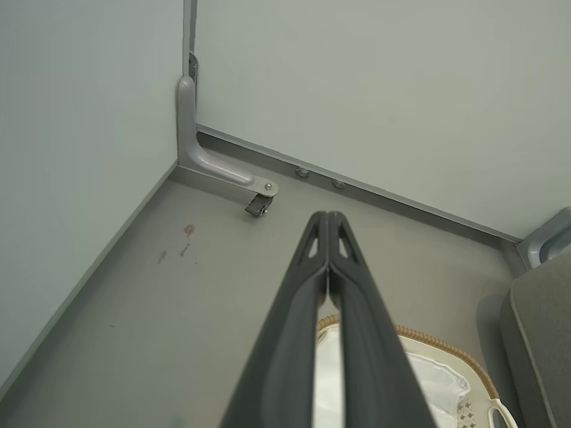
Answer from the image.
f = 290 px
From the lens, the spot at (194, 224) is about 60.6 centimeters away.
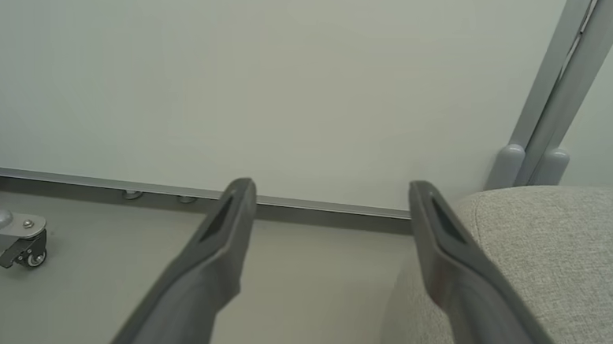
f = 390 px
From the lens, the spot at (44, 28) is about 53.4 centimeters away.
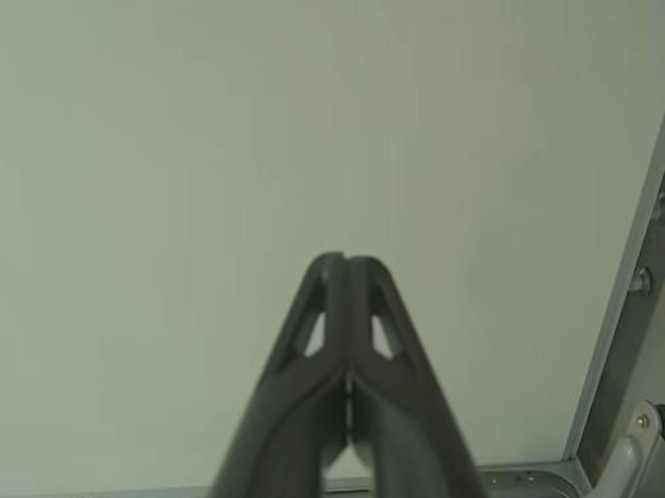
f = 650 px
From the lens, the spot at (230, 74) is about 60.7 centimeters away.
